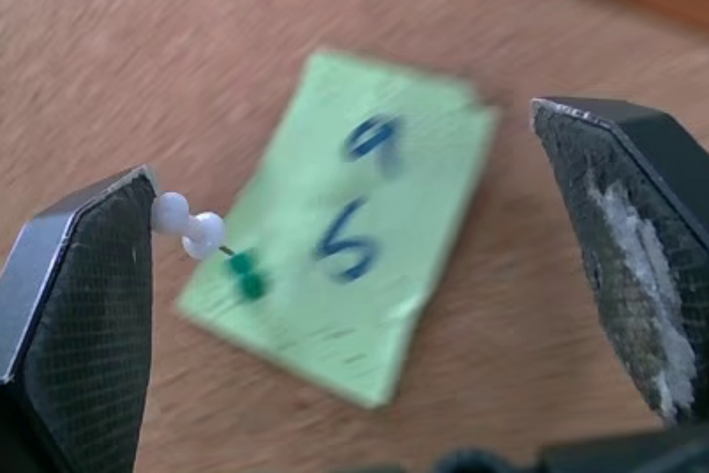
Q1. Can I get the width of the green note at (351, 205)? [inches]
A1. 2.1in

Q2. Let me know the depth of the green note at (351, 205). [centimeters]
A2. 17.4cm

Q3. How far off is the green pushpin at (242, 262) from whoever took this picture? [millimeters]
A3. 169mm

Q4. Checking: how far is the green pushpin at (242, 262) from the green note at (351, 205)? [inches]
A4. 1.2in

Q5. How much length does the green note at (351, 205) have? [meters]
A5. 0.084m

